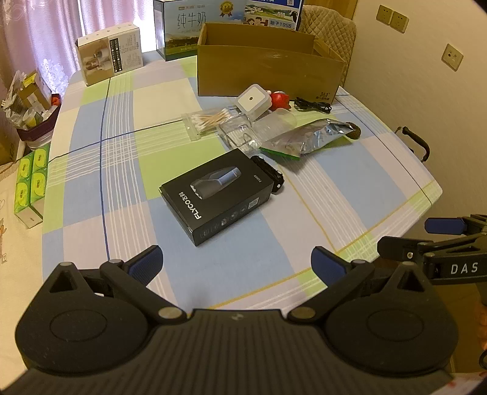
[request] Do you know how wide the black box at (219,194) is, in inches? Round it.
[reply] Roughly 3 inches.
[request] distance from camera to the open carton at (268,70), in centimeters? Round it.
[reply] I'd say 44 centimeters.
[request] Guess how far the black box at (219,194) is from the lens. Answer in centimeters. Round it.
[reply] About 28 centimeters.
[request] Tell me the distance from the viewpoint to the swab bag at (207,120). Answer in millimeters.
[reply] 409 millimeters, roughly.
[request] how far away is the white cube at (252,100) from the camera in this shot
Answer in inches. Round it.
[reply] Depth: 17 inches.
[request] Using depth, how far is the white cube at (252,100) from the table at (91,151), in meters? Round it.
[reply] approx 0.33 meters
